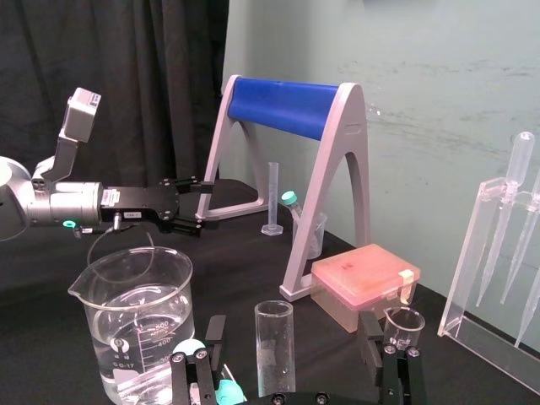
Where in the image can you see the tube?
(275, 346)

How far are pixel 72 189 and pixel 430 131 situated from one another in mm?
668

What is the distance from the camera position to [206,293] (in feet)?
1.491

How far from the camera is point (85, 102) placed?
0.333 m

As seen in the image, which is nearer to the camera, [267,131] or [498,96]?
[498,96]

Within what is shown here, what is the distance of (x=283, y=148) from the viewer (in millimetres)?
1196

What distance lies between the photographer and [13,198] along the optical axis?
1.242ft

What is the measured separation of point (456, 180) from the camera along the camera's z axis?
675 mm

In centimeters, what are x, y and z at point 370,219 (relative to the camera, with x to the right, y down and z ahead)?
(26.1, 3.2, 89.1)

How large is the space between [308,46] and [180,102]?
0.408 m

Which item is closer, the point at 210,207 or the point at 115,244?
the point at 115,244

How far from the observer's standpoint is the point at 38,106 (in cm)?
105.8

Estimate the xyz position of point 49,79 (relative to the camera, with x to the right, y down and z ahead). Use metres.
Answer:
(-0.709, -0.406, 1.041)

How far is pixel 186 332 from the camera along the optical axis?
29.5cm

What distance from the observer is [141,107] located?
1.029 meters

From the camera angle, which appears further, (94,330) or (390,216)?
(390,216)

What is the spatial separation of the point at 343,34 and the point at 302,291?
705mm

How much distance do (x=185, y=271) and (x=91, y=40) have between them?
1064 millimetres
